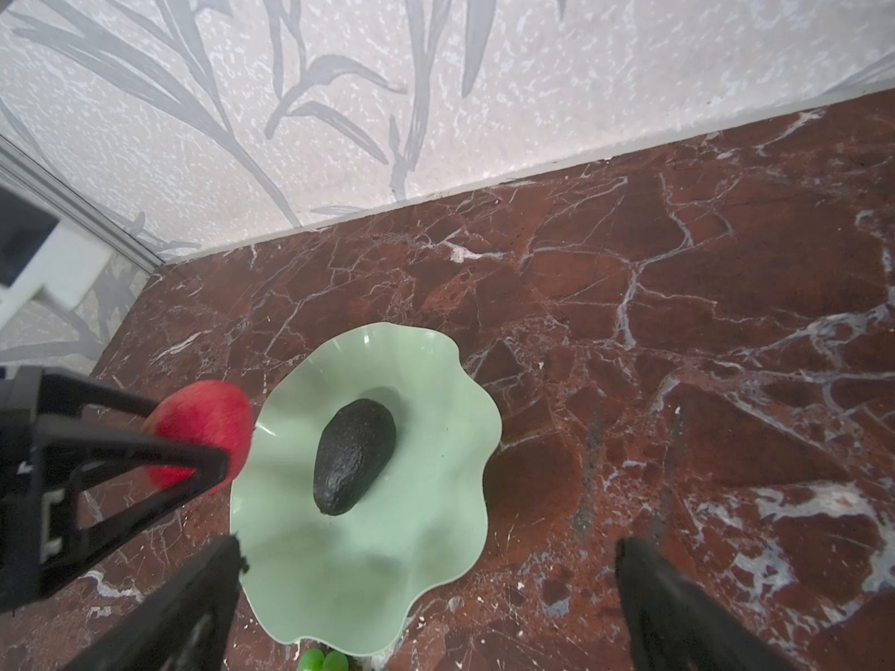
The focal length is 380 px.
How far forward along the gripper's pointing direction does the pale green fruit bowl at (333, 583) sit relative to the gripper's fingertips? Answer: Around 11.2 cm.
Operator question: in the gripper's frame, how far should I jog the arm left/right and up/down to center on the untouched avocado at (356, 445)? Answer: Left: 5.0 cm, then down: 11.9 cm.
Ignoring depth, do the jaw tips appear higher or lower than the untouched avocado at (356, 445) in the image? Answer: Lower.
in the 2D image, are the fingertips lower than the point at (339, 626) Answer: No.
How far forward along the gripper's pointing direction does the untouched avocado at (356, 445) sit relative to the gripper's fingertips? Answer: Around 17.1 cm.
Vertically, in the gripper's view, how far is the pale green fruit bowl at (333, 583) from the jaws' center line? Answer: Down: 18.9 cm.
